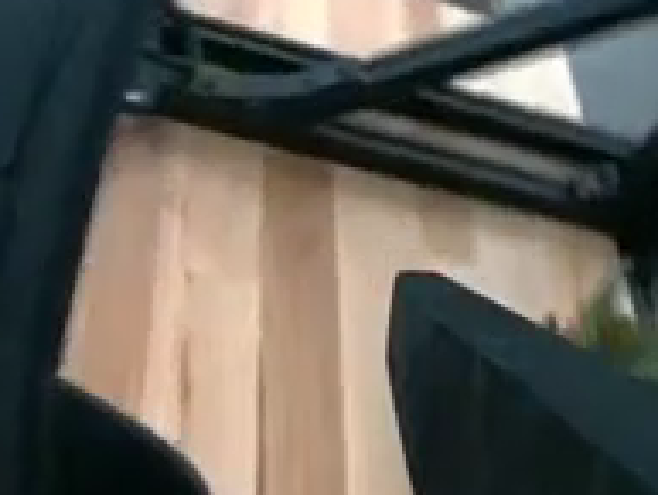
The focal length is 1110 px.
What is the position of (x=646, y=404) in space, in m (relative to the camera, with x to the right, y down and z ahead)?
(0.021, 0.011, 0.084)

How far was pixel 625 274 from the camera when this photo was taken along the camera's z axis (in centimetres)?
69.7

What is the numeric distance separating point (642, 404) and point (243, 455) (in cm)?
44.4

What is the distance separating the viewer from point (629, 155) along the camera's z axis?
2.253 ft

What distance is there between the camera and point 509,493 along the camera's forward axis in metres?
0.088

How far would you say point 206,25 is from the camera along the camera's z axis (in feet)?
2.166

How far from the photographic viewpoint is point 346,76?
2.040 feet

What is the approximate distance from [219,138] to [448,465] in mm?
546

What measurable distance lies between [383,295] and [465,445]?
1.699 ft

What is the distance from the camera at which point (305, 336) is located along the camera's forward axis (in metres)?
0.572

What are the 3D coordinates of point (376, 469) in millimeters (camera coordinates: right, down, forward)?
(19, 102, 542)

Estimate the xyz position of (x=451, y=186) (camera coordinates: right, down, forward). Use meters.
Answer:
(0.069, -0.038, 0.679)

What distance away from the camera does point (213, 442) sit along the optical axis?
51.3 centimetres

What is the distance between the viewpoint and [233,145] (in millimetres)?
633

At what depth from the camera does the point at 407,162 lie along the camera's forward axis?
0.664 meters

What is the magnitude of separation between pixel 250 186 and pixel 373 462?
0.545ft

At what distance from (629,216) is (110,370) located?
1.107 feet
